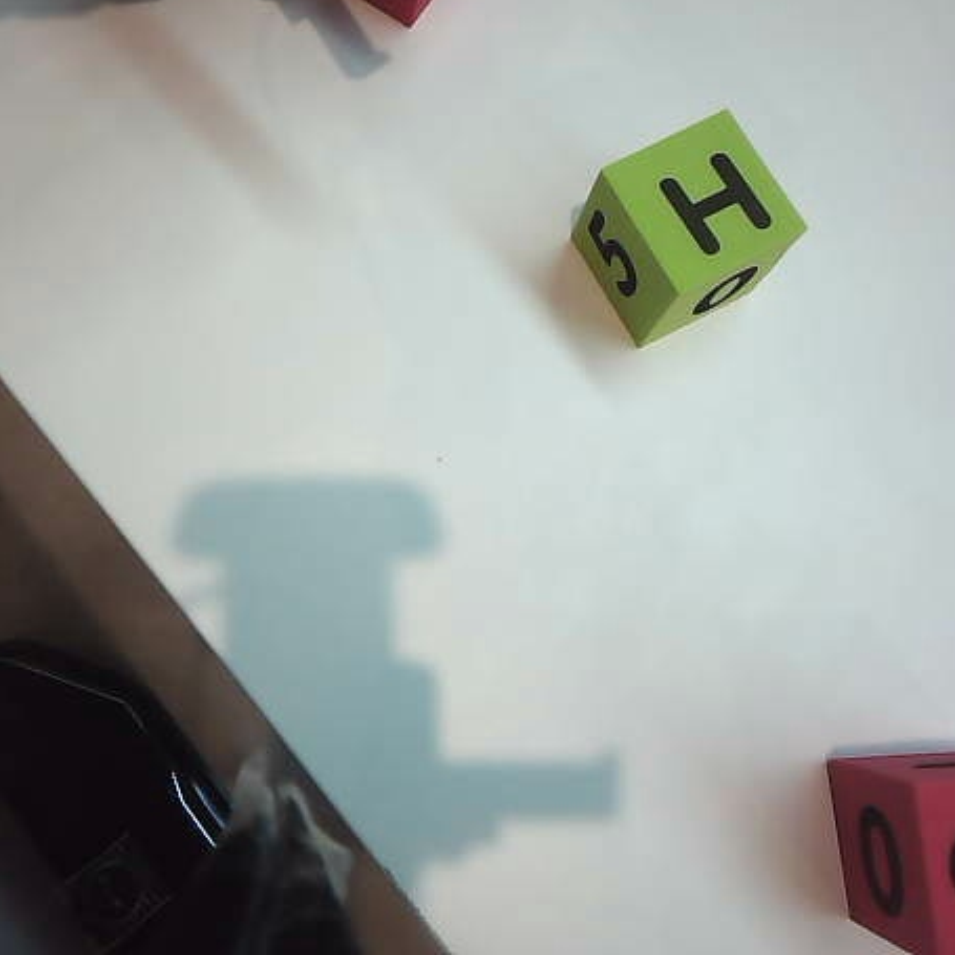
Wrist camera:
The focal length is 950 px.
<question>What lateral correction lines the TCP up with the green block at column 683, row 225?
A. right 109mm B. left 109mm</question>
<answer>A. right 109mm</answer>
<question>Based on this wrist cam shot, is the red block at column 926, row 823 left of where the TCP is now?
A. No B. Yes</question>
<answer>A. No</answer>
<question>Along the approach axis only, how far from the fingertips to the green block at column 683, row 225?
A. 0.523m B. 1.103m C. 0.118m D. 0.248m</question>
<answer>D. 0.248m</answer>
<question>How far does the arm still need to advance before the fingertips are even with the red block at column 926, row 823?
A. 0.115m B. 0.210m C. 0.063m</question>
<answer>A. 0.115m</answer>
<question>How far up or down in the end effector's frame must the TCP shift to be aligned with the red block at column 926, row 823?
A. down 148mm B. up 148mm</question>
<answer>A. down 148mm</answer>
